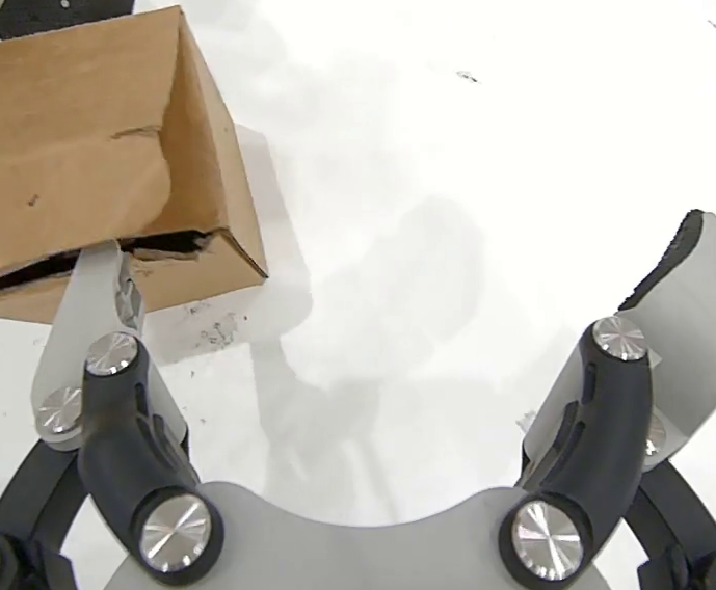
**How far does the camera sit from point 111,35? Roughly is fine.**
Estimated at 14 cm.

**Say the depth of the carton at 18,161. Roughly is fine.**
Depth: 10 cm.

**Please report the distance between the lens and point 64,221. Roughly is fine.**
The camera is 11 cm from point 64,221.

